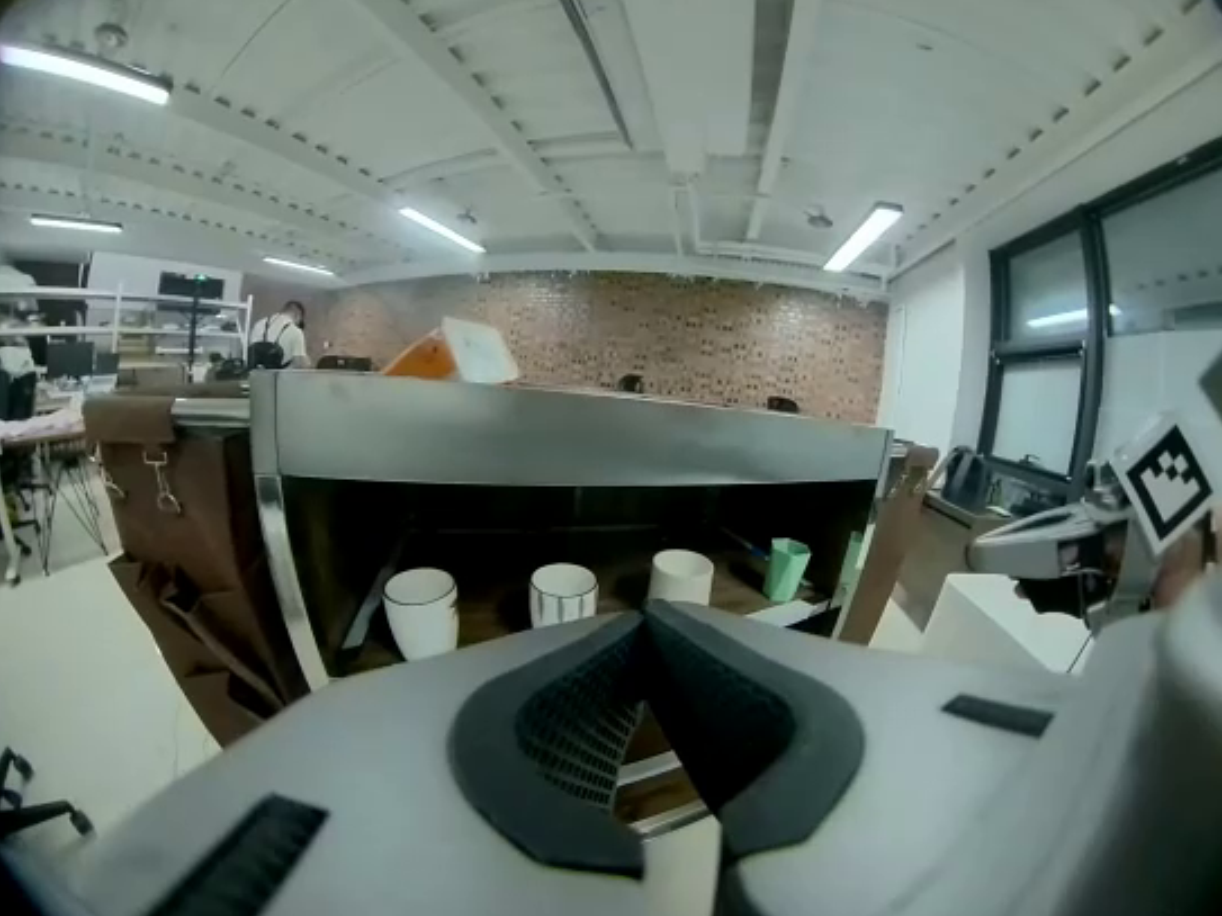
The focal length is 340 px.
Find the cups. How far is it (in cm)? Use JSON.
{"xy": [563, 590], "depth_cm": 35.8}
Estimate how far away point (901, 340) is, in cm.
293.3
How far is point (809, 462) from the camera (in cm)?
38.8
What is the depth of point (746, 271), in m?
3.328
